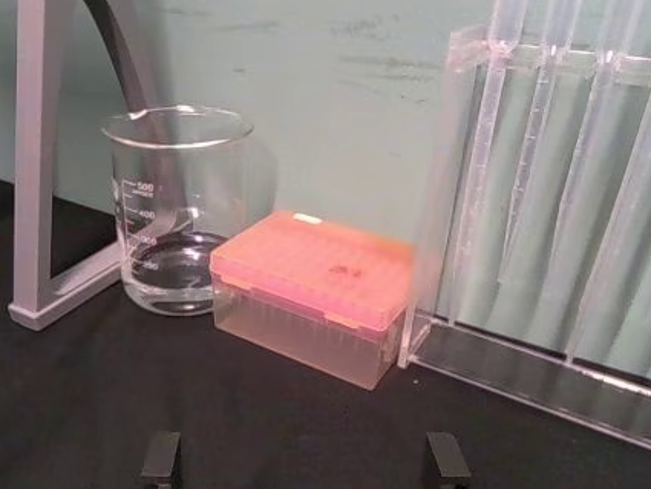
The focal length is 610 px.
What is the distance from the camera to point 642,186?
1.060ft

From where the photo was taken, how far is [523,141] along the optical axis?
340 millimetres

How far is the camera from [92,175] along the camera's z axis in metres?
0.511

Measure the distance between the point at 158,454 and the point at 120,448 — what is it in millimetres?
153

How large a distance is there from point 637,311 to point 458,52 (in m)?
0.181

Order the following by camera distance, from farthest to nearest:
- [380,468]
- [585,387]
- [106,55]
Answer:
[106,55], [585,387], [380,468]

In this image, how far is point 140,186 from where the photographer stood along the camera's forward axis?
1.128ft

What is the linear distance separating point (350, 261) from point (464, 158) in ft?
0.289

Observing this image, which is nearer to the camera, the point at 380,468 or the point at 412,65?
the point at 380,468

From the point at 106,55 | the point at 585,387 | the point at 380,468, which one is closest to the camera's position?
the point at 380,468

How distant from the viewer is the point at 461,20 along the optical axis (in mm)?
338

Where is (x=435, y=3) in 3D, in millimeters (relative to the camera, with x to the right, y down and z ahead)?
(60, -132, 340)

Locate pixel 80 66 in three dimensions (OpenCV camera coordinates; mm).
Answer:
(-195, -142, 467)

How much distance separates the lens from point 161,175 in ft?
1.113

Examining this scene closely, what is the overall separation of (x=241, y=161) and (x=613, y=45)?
0.673 ft

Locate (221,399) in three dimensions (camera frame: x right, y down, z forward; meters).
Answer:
(-0.056, 0.084, 0.320)

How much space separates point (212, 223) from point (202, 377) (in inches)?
3.68

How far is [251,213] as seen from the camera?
1.479 ft

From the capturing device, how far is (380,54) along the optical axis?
1.195ft

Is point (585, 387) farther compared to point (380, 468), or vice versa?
point (585, 387)

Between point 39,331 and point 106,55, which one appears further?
point 106,55

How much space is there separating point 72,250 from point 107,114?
0.377ft

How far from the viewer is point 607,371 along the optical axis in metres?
0.365
